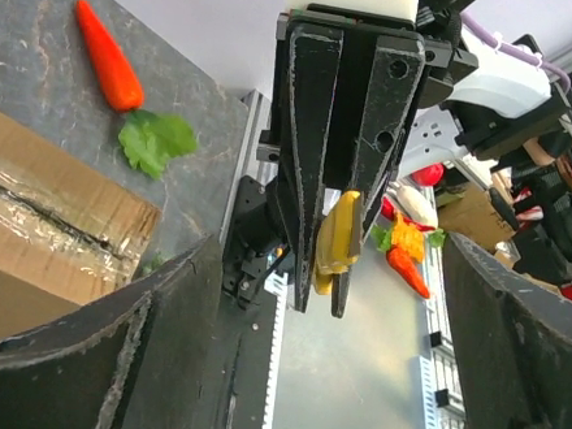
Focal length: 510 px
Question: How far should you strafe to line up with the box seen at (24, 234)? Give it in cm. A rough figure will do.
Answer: For the box seen at (24, 234): 22 cm to the left.

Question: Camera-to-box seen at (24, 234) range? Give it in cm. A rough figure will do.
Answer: The depth is 37 cm.

